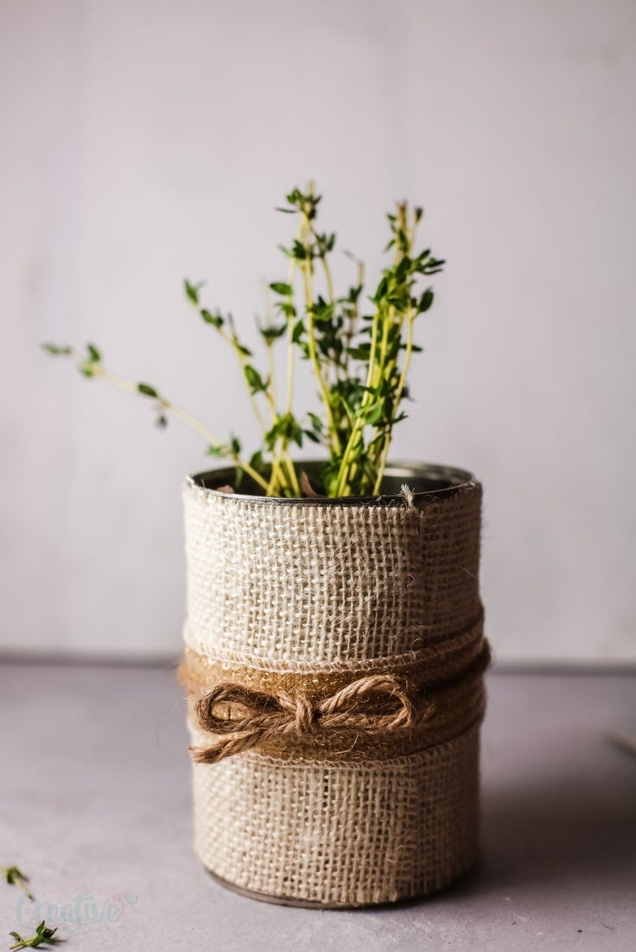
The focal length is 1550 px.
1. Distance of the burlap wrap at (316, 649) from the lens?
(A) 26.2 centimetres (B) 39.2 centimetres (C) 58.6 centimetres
B
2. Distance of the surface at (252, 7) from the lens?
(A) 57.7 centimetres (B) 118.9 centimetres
A
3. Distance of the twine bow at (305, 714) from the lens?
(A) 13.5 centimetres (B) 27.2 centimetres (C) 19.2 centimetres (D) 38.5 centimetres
D
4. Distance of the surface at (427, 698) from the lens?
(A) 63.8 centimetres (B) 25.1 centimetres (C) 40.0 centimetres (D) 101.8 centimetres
C
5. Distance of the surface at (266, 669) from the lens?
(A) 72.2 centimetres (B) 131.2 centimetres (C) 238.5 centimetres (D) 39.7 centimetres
D
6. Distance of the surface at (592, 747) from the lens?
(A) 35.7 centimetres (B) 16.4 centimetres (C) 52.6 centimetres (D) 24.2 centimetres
C
